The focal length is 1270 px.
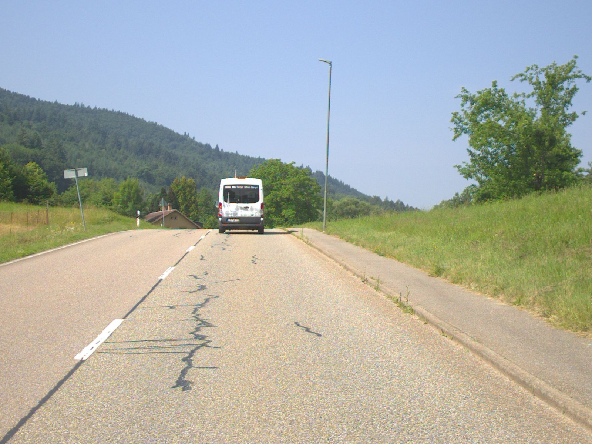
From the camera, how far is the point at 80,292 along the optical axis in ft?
68.5

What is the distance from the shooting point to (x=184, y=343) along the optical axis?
13689 mm

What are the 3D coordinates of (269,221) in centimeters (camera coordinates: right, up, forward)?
(-113, 3, 5452)

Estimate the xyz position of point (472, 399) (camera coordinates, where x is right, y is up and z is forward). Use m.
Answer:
(1.36, -1.36, 9.79)

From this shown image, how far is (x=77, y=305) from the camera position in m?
18.3

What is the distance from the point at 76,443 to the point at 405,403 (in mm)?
2745

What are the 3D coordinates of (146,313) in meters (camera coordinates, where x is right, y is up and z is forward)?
(-2.04, -1.23, 17.23)

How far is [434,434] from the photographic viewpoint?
8.38 m

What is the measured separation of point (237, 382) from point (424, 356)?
2.42 metres

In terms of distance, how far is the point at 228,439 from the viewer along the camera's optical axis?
8219 mm

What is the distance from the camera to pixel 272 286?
22.2 metres

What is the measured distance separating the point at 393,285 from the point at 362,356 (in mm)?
8897

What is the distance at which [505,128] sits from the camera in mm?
52742

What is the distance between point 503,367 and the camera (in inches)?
446

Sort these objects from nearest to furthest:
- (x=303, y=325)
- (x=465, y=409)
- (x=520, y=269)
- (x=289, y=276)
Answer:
(x=465, y=409)
(x=303, y=325)
(x=520, y=269)
(x=289, y=276)

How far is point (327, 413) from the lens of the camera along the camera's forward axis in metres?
9.28

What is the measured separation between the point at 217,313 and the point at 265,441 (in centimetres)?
901

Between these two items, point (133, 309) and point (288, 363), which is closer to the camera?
point (288, 363)

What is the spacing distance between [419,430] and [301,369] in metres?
3.12

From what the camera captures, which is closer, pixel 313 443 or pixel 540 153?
pixel 313 443

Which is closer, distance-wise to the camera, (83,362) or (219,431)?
(219,431)

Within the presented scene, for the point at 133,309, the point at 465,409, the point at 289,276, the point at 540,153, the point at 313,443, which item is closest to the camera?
the point at 313,443

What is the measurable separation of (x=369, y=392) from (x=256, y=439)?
216 cm
